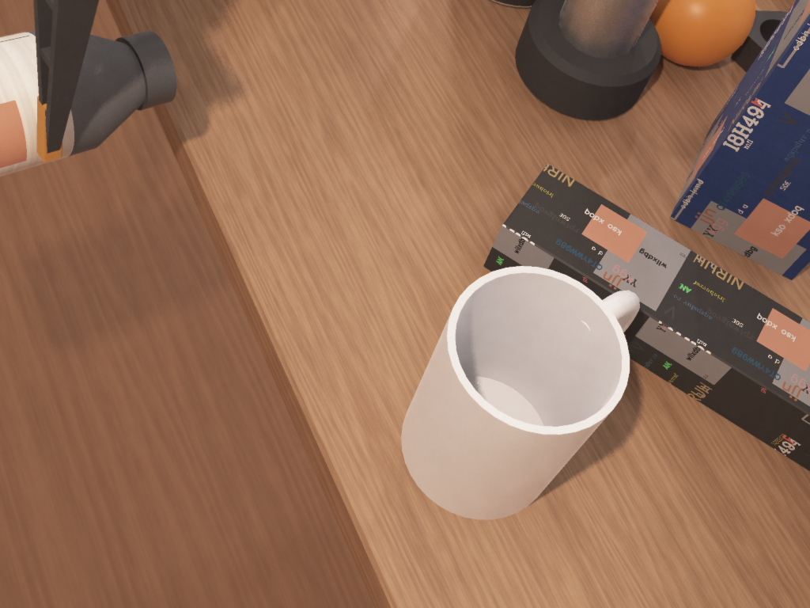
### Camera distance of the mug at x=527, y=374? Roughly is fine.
458 mm

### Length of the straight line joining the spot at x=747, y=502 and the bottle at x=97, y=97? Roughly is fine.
332 mm

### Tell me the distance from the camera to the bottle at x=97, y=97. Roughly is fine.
388 mm

